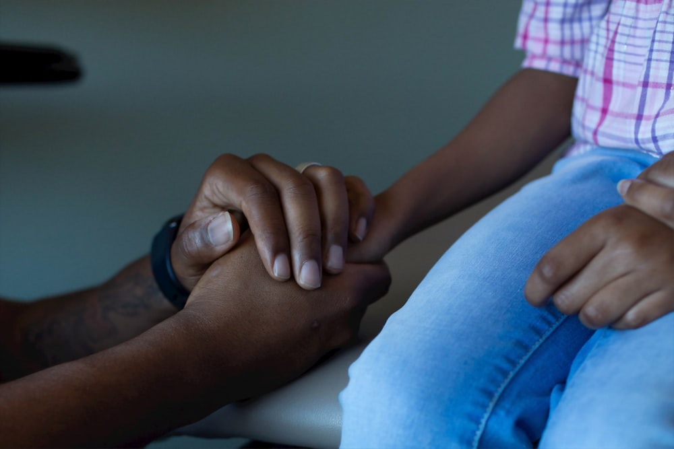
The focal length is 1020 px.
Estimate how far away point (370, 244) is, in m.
0.599
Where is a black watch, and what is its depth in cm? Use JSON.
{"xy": [166, 265], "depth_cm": 62.4}
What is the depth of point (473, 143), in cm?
64.9
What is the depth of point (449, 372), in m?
0.461
